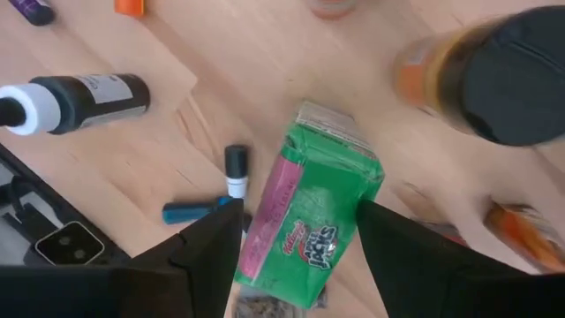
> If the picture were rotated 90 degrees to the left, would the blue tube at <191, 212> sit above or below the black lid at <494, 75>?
below
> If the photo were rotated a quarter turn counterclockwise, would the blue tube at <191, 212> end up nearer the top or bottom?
bottom
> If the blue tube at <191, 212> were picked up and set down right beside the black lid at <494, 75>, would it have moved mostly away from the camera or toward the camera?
toward the camera
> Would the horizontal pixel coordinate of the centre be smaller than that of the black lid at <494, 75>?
yes
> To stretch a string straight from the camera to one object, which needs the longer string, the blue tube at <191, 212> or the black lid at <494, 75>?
the blue tube
